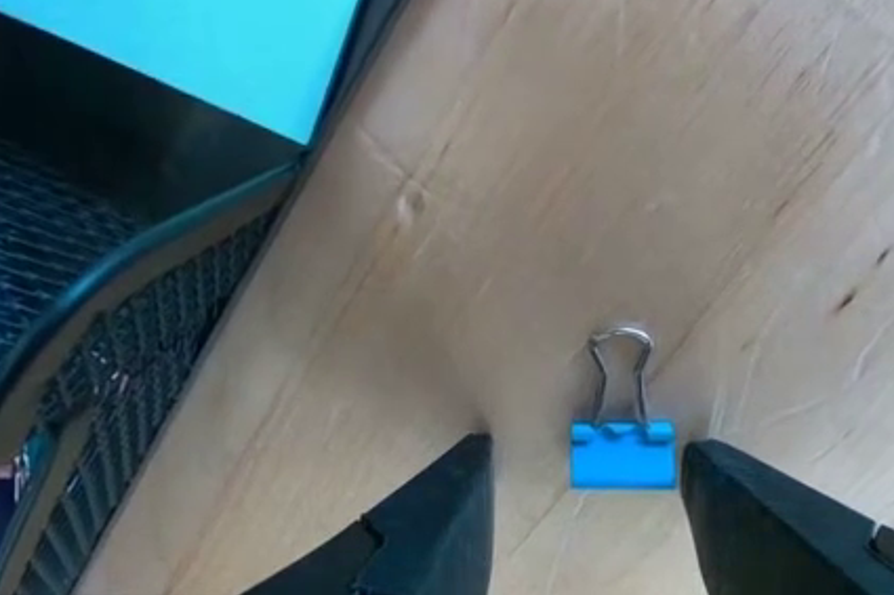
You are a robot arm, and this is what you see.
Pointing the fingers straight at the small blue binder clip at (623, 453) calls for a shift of 0.7 centimeters to the right and 0.3 centimeters up.
